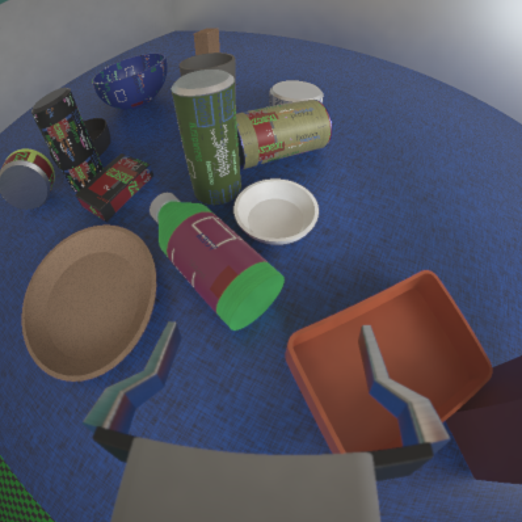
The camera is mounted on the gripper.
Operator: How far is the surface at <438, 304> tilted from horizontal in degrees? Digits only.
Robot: 90
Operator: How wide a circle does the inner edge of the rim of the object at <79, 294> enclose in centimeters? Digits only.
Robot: 14.9
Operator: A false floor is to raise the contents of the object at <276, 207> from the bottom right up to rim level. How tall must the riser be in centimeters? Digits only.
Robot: 1.7
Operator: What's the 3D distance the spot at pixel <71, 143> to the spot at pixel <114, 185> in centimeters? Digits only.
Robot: 7.7
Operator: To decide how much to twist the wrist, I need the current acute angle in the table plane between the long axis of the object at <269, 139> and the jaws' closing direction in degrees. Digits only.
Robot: 29
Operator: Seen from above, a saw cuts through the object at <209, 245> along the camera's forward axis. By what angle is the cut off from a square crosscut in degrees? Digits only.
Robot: 47
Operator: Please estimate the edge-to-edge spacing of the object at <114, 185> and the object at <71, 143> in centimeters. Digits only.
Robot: 0.8
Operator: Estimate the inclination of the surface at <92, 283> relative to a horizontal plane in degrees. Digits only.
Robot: 0
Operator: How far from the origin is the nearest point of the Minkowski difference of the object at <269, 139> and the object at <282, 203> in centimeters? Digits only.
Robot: 3.2
